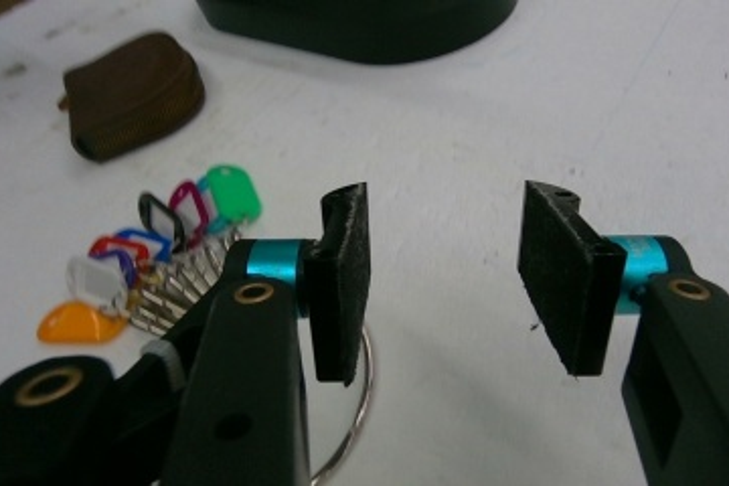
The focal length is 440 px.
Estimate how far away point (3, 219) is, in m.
0.268
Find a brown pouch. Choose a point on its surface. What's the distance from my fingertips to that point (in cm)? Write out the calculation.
Where the fingertips would meet: at (445, 268), depth ≈ 11.2 cm
Brown pouch: at (134, 94), depth ≈ 27.4 cm
Ahead = object depth - fingertip depth = 27.4 - 11.2 = 16.2 cm
Right of the fingertips ≈ -18.2 cm
Down from the fingertips ≈ -9.9 cm
Distance = √(ahead² + right² + down²) = √(16.2² + (-18.2)² + (-9.9)²) = 26.3 cm
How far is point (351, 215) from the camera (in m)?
0.097
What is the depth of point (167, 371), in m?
0.069
